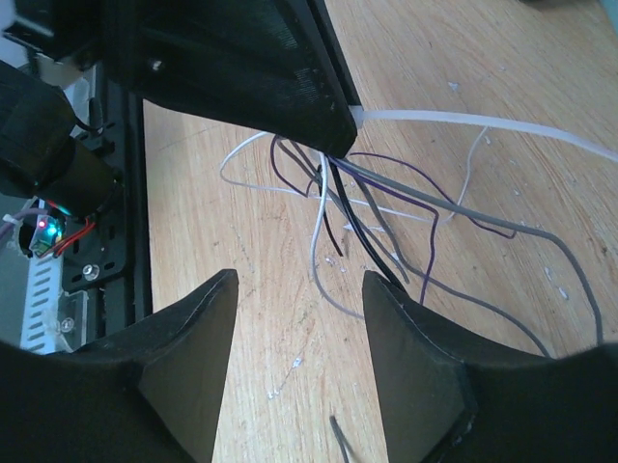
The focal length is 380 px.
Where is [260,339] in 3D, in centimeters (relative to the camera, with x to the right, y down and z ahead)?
(-3.9, 8.0, 28.8)

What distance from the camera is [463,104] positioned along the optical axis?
12.92 inches

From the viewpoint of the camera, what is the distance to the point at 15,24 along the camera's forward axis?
0.330ft

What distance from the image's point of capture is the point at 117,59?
0.11 m

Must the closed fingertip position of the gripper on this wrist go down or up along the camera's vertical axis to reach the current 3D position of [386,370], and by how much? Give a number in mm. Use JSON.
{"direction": "down", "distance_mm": 21}

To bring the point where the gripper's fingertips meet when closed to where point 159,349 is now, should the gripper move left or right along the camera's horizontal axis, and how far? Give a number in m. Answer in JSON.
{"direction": "left", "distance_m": 0.024}

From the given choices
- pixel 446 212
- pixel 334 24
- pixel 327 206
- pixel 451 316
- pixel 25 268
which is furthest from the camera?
pixel 334 24

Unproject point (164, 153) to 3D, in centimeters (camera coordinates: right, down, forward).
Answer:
(-15.6, -8.5, 40.3)

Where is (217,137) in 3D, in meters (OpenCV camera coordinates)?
(-0.096, -0.100, 0.392)

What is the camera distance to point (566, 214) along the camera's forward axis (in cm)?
26.6

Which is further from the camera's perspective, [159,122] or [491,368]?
[159,122]

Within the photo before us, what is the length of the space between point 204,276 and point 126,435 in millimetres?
266

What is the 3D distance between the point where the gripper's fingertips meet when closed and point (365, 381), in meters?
0.14

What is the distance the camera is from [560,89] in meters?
0.31

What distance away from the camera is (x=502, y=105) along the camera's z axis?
1.040 feet

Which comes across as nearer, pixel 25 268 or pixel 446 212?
pixel 446 212

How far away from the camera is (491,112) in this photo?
0.32m

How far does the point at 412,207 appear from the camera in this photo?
30.0 centimetres

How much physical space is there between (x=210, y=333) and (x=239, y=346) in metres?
0.19

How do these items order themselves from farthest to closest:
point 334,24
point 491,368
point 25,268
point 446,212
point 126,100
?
point 126,100 → point 334,24 → point 25,268 → point 446,212 → point 491,368

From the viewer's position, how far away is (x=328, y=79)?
0.401 ft

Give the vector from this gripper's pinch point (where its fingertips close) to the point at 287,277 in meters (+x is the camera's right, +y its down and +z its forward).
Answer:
(-0.013, 0.017, 0.155)

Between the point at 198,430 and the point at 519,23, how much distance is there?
417 mm

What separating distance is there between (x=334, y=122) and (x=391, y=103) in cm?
24.1

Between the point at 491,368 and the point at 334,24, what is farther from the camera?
the point at 334,24

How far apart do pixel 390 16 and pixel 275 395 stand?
0.39 m

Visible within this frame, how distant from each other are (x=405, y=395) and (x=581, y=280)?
0.735 ft
